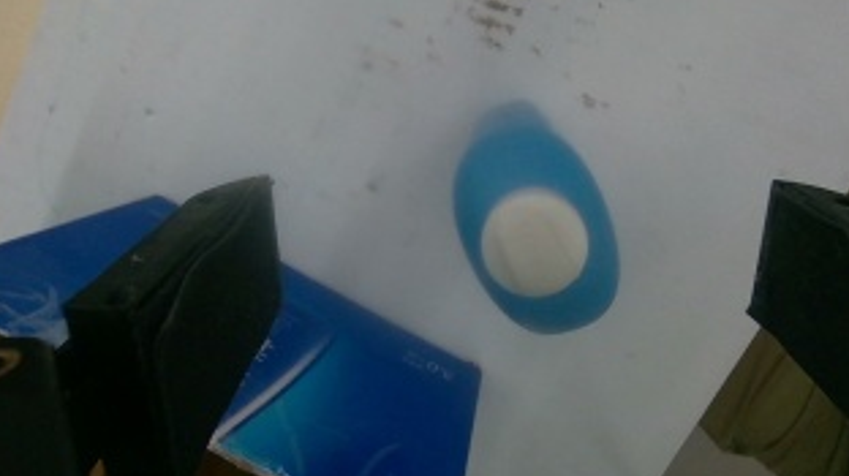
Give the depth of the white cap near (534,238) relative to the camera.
About 17.6 cm.
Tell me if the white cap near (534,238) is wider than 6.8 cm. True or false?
false
